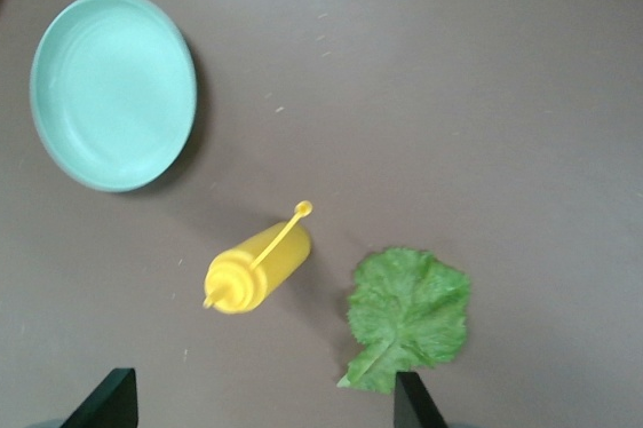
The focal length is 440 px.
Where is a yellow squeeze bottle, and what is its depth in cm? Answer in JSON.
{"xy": [244, 275], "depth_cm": 31.4}
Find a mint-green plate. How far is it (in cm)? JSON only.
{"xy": [111, 84], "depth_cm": 47.9}
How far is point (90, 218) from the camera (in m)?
0.520
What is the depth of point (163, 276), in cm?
50.7
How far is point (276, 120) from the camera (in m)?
0.443
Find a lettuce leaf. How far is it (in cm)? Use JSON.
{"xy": [406, 316], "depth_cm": 42.6}
